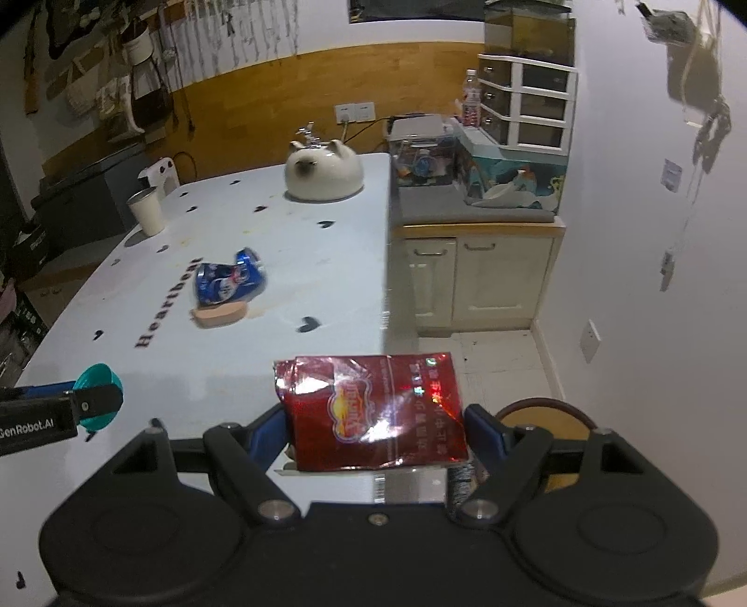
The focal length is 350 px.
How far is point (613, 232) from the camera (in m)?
0.710
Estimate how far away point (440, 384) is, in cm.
13.5
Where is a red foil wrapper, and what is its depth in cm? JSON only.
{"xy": [374, 411], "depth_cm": 12.6}
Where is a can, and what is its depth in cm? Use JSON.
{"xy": [227, 280], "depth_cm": 43.5}
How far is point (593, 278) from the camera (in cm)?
83.9
